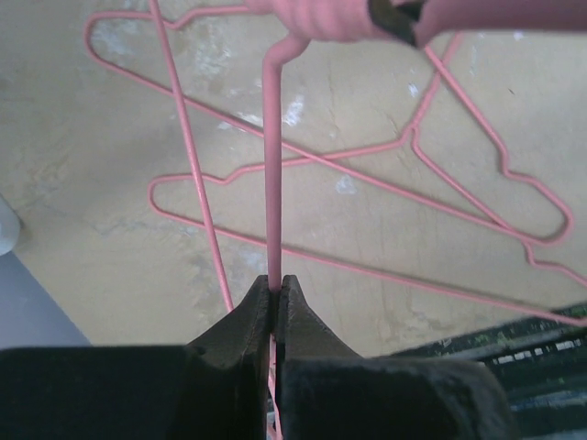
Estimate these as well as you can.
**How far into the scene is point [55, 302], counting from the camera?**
It's about 15.4 inches away.

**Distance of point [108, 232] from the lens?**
Depth: 13.3 inches.

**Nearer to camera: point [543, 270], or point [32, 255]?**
Pretty sure it's point [543, 270].

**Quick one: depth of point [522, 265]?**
11.7 inches.

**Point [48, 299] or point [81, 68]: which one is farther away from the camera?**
The more distant is point [48, 299].

